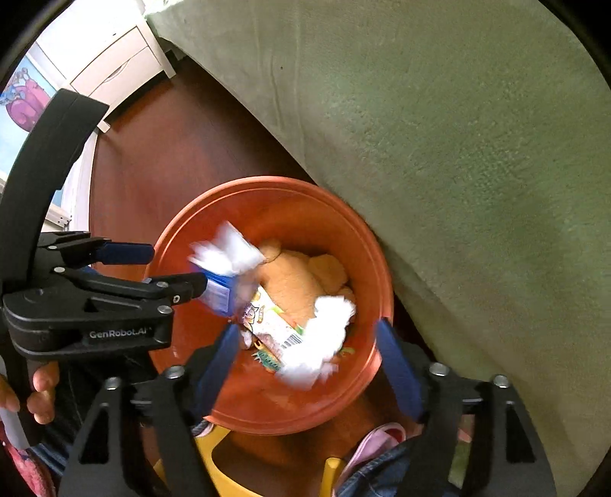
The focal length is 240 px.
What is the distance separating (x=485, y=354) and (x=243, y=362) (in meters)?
0.300

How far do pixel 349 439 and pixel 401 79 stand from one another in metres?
0.503

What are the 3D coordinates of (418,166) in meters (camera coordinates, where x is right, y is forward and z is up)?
(0.049, 0.090, 0.044)

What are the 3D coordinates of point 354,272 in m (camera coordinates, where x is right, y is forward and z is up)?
(0.055, 0.272, -0.008)

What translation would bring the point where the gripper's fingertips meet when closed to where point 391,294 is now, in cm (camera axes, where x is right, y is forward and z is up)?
(6.2, 4.0, 1.5)

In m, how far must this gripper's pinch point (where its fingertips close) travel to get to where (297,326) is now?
0.172

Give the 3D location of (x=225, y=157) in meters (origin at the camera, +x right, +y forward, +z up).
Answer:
(-0.228, 0.572, 0.299)

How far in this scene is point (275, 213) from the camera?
0.266m

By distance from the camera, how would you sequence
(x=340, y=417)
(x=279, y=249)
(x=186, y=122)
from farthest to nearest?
(x=186, y=122), (x=340, y=417), (x=279, y=249)

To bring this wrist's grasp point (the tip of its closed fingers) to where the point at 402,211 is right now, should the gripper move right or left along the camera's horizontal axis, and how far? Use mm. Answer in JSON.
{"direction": "right", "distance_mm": 53}

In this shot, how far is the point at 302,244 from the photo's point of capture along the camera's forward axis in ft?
1.057

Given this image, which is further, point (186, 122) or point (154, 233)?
point (186, 122)

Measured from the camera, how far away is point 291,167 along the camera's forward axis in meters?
0.525

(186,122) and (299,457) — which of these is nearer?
(299,457)

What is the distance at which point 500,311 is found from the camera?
8.1 cm

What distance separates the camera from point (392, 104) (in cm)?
7.8

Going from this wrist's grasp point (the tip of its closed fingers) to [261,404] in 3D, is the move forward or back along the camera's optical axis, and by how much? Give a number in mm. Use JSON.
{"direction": "forward", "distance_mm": 74}

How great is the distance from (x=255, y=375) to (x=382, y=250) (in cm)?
22.6

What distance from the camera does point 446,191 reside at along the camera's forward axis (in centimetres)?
8.3

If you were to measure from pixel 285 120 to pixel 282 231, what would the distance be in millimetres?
148

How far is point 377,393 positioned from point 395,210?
369 millimetres

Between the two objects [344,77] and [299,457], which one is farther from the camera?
[299,457]

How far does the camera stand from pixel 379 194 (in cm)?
13.6

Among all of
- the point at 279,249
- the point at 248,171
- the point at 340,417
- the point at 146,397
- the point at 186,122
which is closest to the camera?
the point at 146,397

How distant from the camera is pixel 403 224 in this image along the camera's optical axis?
0.131 meters

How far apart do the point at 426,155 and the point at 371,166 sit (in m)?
0.045
